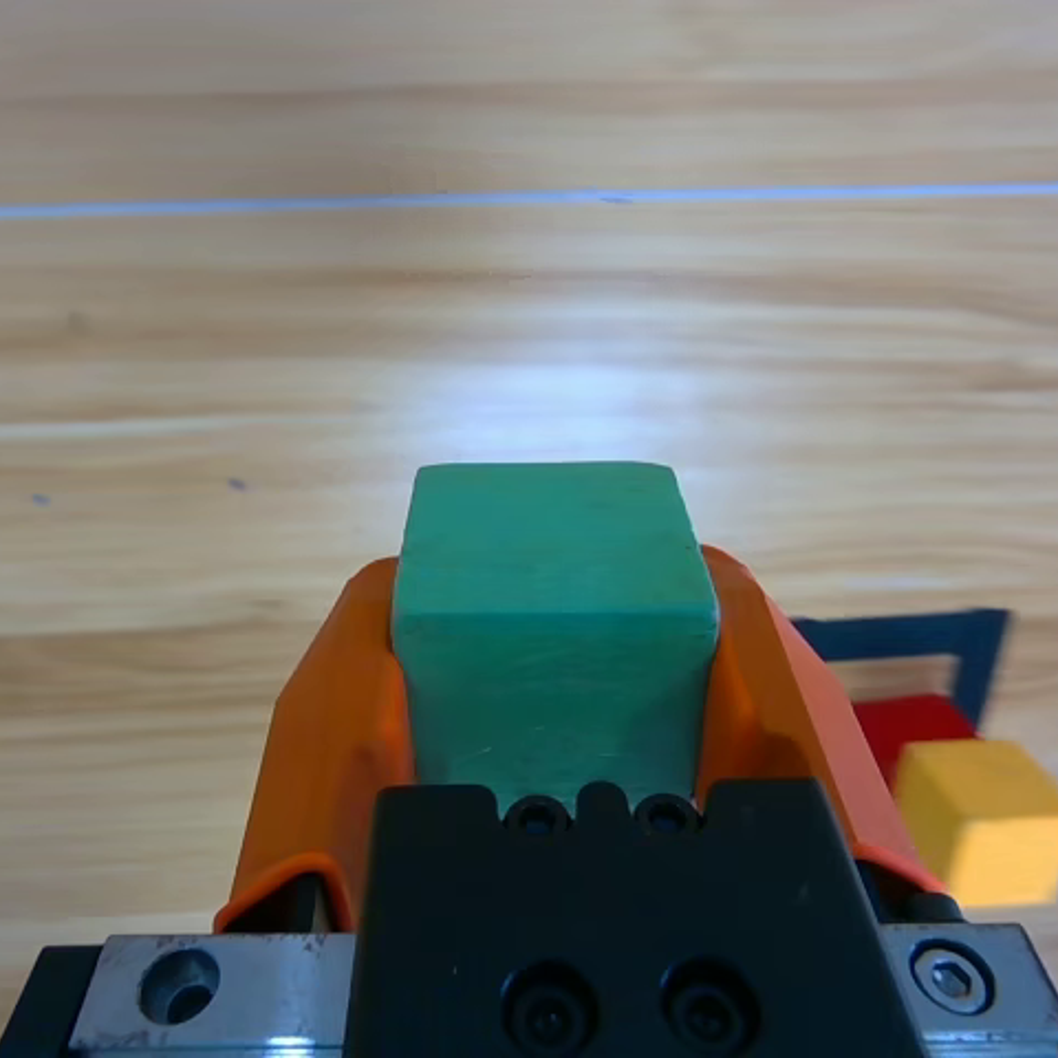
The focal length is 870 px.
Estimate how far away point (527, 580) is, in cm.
10.8
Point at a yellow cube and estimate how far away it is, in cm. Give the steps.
Position in the image: (988, 823)
Edge pixels: (989, 741), (989, 907)
Size in pixels = 907 - 741 = 166 px
Actual size: about 5.5 cm
Distance from the camera = focal length * actual size / size in pixels = 870 * 5.5 / 166 = 28.8 cm
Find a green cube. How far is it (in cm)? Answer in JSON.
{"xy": [552, 624], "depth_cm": 10.4}
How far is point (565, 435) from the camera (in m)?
0.297
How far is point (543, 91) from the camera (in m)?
0.254
